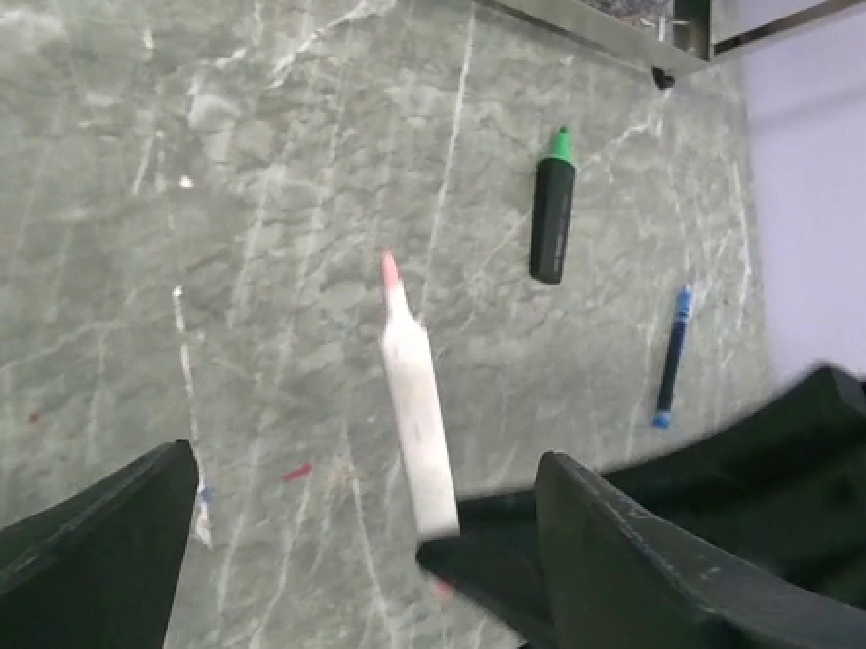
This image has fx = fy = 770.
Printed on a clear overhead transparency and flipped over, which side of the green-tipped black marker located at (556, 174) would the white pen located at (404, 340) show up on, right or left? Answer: right
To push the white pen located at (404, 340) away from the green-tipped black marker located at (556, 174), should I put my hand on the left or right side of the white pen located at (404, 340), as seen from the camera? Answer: right
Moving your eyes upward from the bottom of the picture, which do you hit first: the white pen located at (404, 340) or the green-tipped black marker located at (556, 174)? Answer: the white pen
